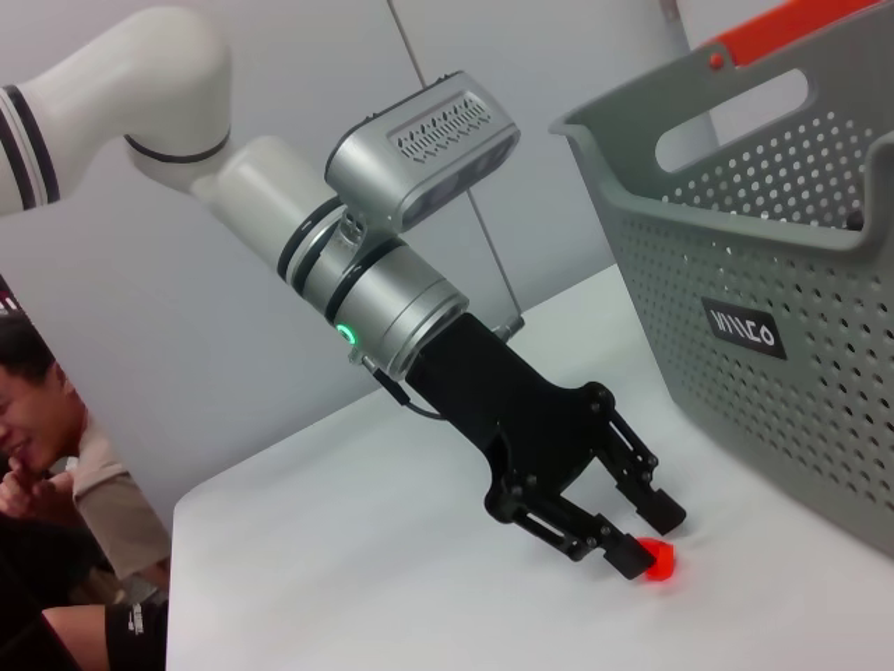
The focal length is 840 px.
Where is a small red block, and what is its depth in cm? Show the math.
Position in the image: (662, 551)
Opposite edges: (656, 540), (656, 580)
Span in pixels = 580 - 540 = 40 px
True span: about 1.9 cm
Depth = focal length * true span / span in pixels = 840 * 1.9 / 40 = 39.9 cm
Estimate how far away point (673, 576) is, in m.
0.415
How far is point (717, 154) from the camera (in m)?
0.552
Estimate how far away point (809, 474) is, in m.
0.392
